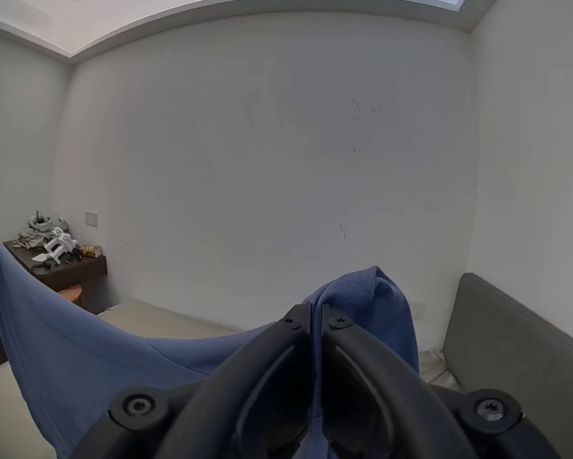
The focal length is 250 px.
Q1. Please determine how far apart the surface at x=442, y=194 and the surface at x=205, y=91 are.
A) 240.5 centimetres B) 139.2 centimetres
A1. B

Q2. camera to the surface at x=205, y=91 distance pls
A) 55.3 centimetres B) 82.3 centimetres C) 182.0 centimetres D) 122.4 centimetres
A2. D

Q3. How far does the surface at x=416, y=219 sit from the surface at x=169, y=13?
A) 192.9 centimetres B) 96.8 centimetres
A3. A

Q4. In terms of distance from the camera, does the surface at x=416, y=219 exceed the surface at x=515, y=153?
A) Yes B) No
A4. A

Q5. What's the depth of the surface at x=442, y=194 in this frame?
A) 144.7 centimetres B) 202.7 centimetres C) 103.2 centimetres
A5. C

